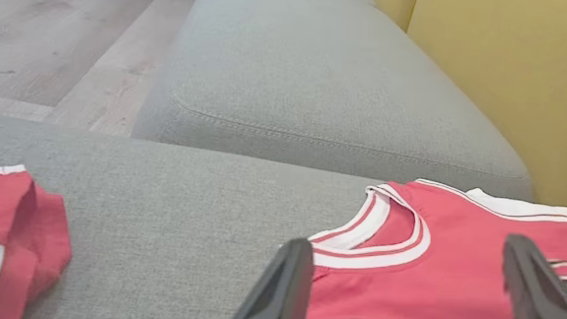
- Is distance camera to the surface at <530, 63> smaller than 1700 millimetres? Write 1 for yes and 0 for no.
- 1
- Depth to the surface at <85, 117>, please.
- Around 1249 millimetres.
- How far away from the viewer does the surface at <489, 180> sit?
- 651 millimetres from the camera.
- Tell me the distance from the viewpoint to the surface at <106, 253>.
- Looks like 289 millimetres.
- Compute the depth of the surface at <506, 116> in camera coordinates.
- The surface at <506, 116> sits about 869 millimetres away.
- Measure how far the surface at <85, 117> and the surface at <489, 180> are from each other.
- I'd say 953 millimetres.
- From the camera, how far is the surface at <14, 93>?
- Estimated at 1285 millimetres.
- Need depth of the surface at <539, 91> from the camera.
- Close to 783 millimetres.
